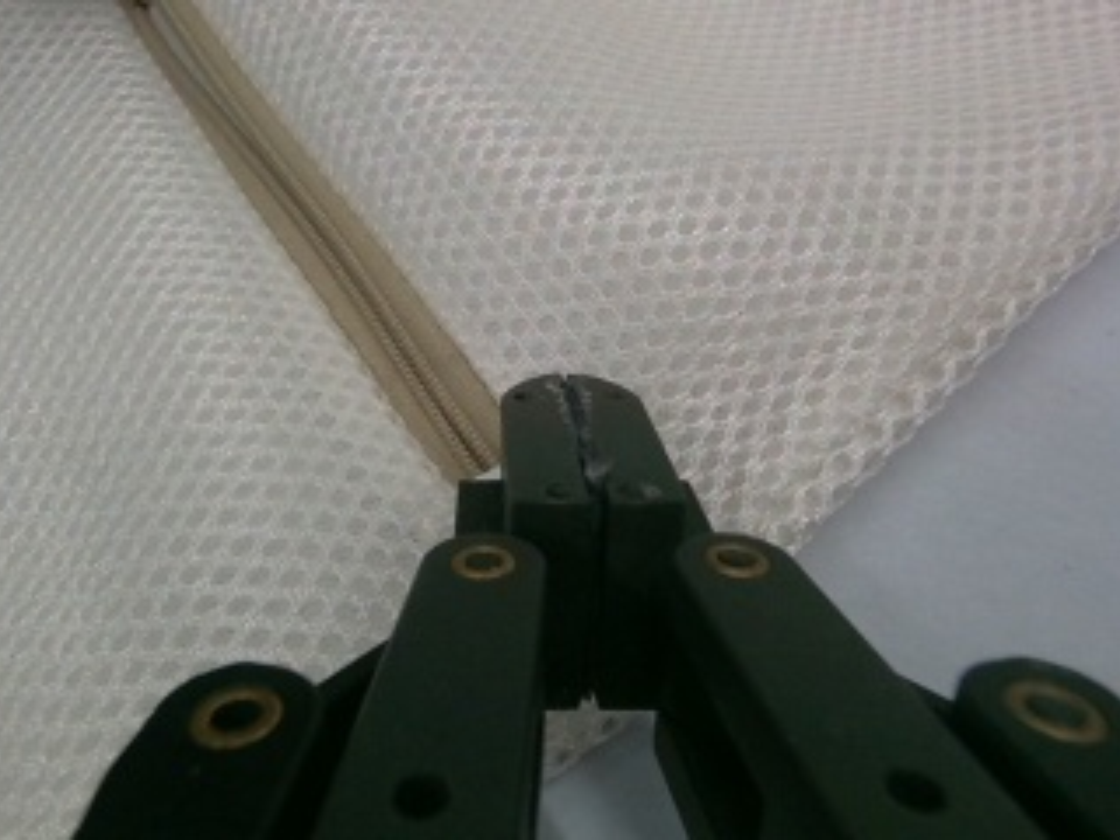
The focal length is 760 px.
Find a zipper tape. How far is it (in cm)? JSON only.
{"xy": [358, 299], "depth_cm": 12.1}
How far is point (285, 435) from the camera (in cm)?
10.2
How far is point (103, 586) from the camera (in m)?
0.10
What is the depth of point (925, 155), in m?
0.13
